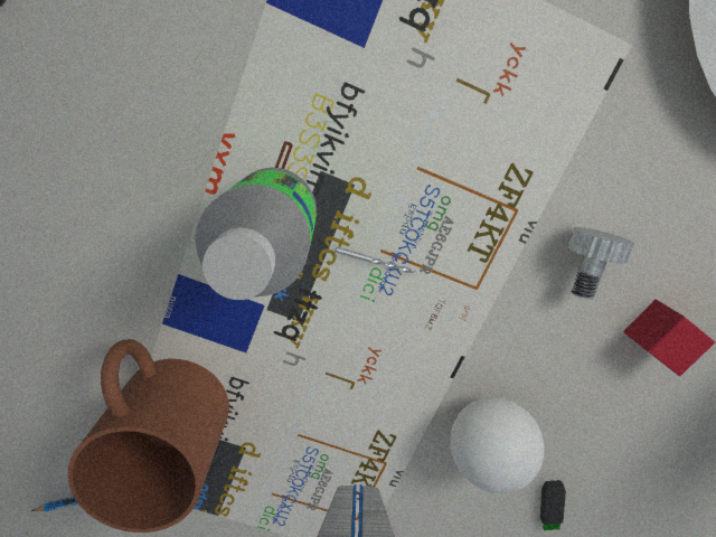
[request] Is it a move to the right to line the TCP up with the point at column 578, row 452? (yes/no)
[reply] Yes.
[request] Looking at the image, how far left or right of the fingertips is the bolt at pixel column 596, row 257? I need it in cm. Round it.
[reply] right 15
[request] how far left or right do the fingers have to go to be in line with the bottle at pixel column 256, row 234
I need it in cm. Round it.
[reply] left 5
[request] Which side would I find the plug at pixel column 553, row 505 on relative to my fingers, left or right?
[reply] right
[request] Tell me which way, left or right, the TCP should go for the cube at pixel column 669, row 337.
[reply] right
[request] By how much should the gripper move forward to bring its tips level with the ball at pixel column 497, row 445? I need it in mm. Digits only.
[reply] 164
